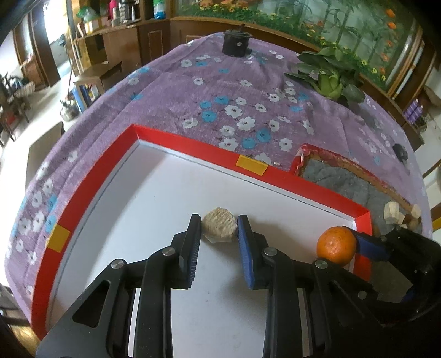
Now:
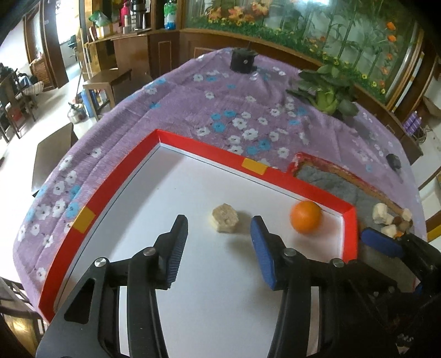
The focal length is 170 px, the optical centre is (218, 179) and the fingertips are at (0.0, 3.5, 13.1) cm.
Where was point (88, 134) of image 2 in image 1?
[65, 136]
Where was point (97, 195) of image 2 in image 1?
[71, 205]
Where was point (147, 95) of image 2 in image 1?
[128, 86]
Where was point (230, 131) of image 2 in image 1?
[222, 121]
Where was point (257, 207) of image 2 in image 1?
[257, 210]
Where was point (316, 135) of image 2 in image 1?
[321, 123]
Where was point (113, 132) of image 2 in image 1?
[91, 131]
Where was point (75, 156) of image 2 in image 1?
[51, 163]
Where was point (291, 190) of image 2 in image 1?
[296, 192]
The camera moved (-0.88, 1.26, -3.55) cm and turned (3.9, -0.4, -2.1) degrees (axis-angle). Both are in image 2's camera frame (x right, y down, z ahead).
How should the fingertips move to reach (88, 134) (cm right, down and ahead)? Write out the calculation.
In image 1: (65, 136)
Lens distortion: too large to triangulate
Estimated depth ≈ 19.9 cm
Right of the camera ≈ -20.0 cm
Down from the camera ≈ -7.0 cm
Offset = (right, down, depth) - fingertips = (-20.0, -7.0, 19.9) - (0.0, 3.5, 13.1) = (-20.0, -10.5, 6.8) cm
Would the fingertips close on that exact spot? no
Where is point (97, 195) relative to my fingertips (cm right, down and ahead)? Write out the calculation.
In image 1: (71, 205)
Lens distortion: too large to triangulate
Estimated depth ≈ 13.7 cm
Right of the camera ≈ -12.0 cm
Down from the camera ≈ 1.5 cm
Offset = (right, down, depth) - fingertips = (-12.0, 1.5, 13.7) - (0.0, 3.5, 13.1) = (-12.0, -2.0, 0.6) cm
Would the fingertips close on that exact spot? no
